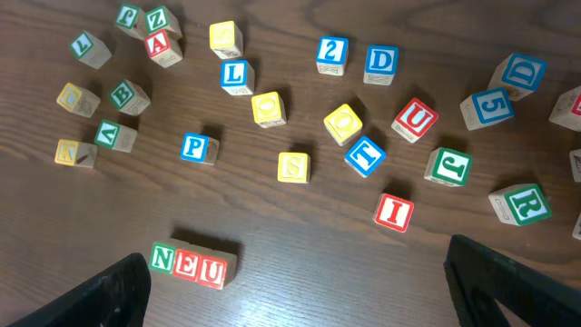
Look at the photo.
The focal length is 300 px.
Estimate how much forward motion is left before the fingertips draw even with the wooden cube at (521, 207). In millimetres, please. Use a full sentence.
Ignoring sideways offset, the wooden cube at (521, 207) is ahead of the fingertips along the gripper's pointing direction by 148 millimetres.
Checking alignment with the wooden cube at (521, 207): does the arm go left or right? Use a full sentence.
The wooden cube at (521, 207) lies to the gripper's right.
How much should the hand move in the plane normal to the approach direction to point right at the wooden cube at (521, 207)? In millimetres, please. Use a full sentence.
Aligning the claw with the wooden cube at (521, 207) in gripper coordinates takes 206 millimetres to the right and 73 millimetres down.
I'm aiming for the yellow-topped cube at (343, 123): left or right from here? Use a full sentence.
The side of the gripper that the yellow-topped cube at (343, 123) is on is the right.
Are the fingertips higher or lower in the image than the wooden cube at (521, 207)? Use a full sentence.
The fingertips are lower in the image.
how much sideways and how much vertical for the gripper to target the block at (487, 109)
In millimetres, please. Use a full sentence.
The end effector points straight at the block at (487, 109) after shifting 185 millimetres to the right and 3 millimetres up.
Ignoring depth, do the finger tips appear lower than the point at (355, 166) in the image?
Yes.
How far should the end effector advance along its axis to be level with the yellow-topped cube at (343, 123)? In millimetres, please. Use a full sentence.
Along where the gripper points, the separation between its tips and the yellow-topped cube at (343, 123) is 216 millimetres.
